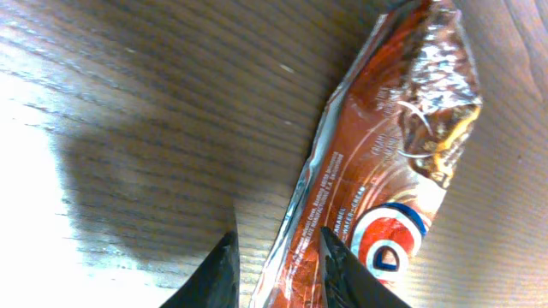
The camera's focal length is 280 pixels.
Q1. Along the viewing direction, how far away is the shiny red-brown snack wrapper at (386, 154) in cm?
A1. 9.0 centimetres

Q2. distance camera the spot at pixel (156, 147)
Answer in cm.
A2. 8.0 centimetres

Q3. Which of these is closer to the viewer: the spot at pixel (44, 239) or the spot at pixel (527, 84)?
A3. The spot at pixel (44, 239)

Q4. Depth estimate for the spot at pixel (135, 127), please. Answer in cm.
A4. 7.6 centimetres

